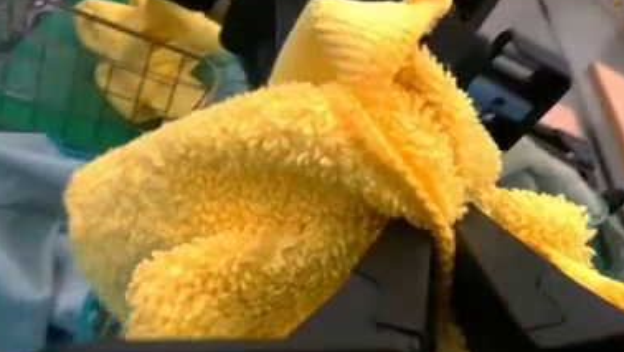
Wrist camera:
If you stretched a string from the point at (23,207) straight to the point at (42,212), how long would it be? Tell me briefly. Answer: Roughly 1.1 centimetres in a straight line.
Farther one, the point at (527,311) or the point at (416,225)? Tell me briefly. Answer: Farther: the point at (416,225)
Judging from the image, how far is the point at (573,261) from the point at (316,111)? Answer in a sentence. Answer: I get 5.6 centimetres.
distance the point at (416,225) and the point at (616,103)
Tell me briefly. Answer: Around 105.9 centimetres.
